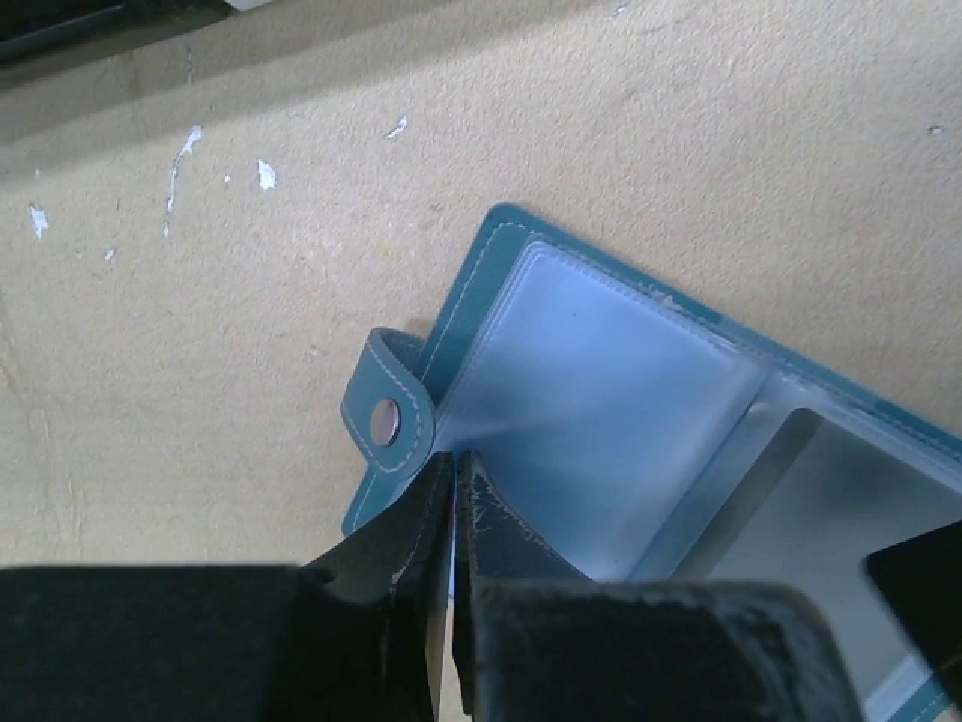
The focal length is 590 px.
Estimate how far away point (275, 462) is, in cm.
16.8
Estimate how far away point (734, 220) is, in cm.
13.2
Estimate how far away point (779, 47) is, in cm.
12.3
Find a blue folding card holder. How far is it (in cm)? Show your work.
Position in the image: (656, 436)
Opposite edges: (366, 347), (906, 539)
Apparent size = sqrt((906 - 366)^2 + (539 - 347)^2) = 573 px
Actual size ≈ 13.0 cm
Distance from the camera = focal length * actual size / apparent size = 590 * 13.0 / 573 = 13.4 cm
